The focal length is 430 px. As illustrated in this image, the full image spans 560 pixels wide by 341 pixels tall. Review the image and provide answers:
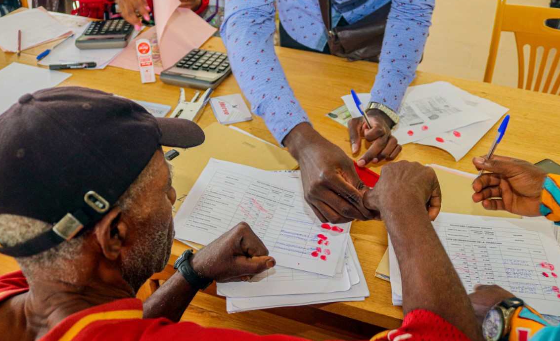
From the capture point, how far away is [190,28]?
1816 mm

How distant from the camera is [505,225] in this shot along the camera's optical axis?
1.05 m

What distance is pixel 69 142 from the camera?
0.65 metres

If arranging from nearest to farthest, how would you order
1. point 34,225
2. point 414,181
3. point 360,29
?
point 34,225 → point 414,181 → point 360,29

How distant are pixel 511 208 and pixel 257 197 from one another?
634 millimetres

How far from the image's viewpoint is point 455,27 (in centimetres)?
372

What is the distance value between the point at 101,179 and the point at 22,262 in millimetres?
205

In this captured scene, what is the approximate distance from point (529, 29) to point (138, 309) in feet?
5.47

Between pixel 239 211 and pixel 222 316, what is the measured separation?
1.40 feet

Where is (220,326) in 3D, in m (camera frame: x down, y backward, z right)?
(0.47, -1.32, -0.18)

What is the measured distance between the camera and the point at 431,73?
162cm

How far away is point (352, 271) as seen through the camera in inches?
38.3

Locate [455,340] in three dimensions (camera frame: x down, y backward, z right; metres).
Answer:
(0.28, -0.71, 0.29)

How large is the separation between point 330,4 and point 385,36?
0.21 m

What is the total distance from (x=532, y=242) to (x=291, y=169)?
2.03ft

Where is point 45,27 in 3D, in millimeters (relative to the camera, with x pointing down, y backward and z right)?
(-621, -1887, -1017)

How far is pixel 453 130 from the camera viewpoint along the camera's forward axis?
1331 mm

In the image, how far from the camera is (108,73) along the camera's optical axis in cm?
163

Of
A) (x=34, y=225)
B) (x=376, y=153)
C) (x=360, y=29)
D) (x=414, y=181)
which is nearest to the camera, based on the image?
(x=34, y=225)

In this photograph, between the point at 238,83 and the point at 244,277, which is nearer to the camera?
the point at 244,277

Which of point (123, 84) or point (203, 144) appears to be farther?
point (123, 84)

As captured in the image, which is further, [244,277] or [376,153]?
[376,153]

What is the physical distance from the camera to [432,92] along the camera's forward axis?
4.92ft
